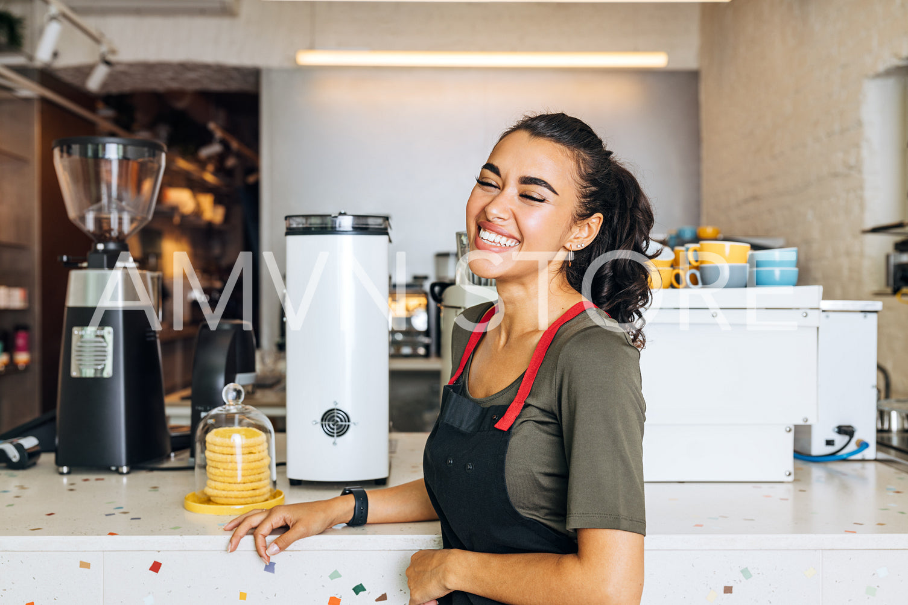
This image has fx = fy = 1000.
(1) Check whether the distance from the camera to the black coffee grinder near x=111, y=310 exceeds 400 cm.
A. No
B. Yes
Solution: A.
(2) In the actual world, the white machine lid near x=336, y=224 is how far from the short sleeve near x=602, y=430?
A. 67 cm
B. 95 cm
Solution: A.
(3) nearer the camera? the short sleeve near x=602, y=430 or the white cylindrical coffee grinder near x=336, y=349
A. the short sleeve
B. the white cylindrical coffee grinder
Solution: A.
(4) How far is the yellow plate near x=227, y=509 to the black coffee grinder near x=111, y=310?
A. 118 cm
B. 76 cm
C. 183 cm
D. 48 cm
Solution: D.
